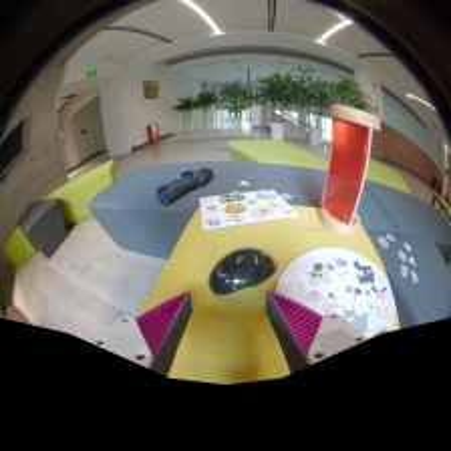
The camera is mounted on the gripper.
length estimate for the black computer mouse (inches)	4
